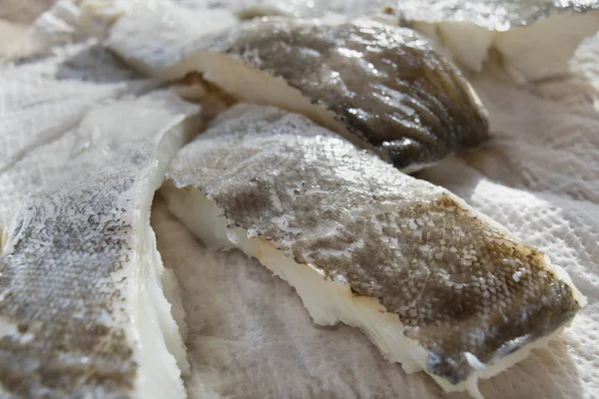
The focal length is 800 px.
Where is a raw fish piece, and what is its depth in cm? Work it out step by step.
Position in the image: (370, 244)
Opposite edges: (185, 149), (550, 337)
Apparent span = sqrt((550 - 185)^2 + (337 - 149)^2) = 411 px
True span: about 11.5 cm
Distance from the camera = focal length * true span / apparent span = 800 * 11.5 / 411 = 22.4 cm
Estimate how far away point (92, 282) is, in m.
0.212
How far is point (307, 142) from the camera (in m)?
0.252
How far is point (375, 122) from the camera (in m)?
0.261
